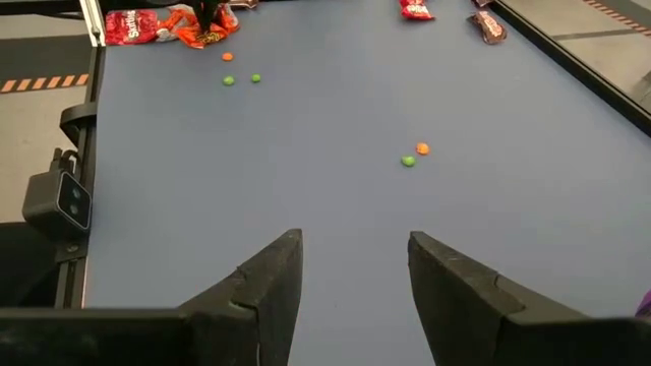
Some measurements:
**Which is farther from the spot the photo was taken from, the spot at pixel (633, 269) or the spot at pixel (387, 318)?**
My answer is the spot at pixel (633, 269).

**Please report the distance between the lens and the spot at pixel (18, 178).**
The depth is 1.295 m.

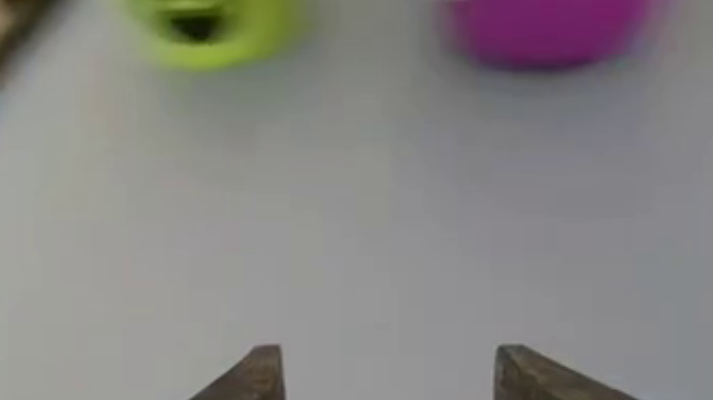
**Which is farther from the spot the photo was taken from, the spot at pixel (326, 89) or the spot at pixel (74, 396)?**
My answer is the spot at pixel (326, 89).

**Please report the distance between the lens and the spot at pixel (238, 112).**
The depth is 0.392 m.

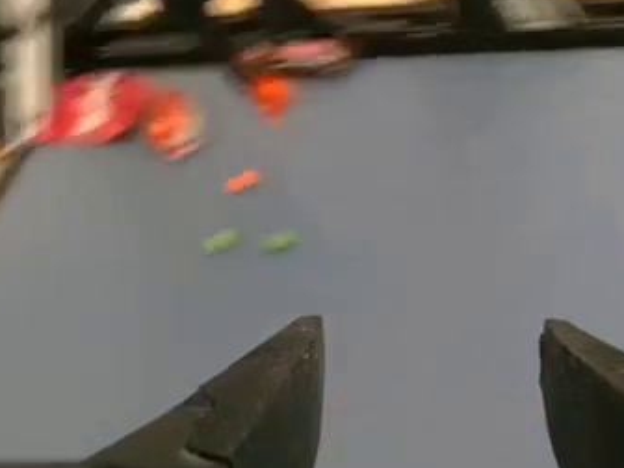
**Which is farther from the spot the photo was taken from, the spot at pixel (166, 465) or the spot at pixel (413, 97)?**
My answer is the spot at pixel (413, 97).

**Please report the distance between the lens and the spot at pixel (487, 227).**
The depth is 0.362 m.

